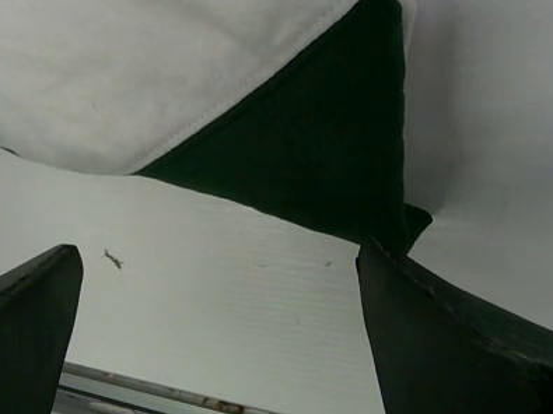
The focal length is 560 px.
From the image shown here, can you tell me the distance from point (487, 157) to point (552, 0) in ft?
0.161

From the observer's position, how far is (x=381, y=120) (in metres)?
0.160

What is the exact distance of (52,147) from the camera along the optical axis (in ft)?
0.638

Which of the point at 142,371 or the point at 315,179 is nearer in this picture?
the point at 315,179

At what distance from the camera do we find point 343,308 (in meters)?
0.224

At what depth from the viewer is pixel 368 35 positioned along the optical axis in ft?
0.494

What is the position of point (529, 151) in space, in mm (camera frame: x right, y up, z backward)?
(78, 17, -175)

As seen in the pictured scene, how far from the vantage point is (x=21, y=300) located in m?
0.107

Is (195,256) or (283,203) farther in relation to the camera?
(195,256)

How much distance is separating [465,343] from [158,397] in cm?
23.8

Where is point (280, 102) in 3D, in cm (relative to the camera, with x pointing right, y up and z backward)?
(0.1, 3.0, -15.8)

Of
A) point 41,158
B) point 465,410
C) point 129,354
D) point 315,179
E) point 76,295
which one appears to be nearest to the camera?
point 465,410

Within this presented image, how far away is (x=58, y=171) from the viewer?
268 millimetres

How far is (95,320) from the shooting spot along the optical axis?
0.292 metres

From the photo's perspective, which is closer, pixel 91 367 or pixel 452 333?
pixel 452 333

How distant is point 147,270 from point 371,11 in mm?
167

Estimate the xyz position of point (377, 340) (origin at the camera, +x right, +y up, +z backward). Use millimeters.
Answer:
(24, -32, -137)

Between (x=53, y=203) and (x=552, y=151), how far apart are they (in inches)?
8.82

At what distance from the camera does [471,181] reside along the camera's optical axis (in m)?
0.185

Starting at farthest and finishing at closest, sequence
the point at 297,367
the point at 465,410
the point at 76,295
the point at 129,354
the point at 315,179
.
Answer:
the point at 129,354 > the point at 297,367 > the point at 315,179 > the point at 76,295 > the point at 465,410

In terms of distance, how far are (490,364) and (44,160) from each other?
177 millimetres

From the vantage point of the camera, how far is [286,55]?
6.00 inches

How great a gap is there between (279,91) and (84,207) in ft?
0.494
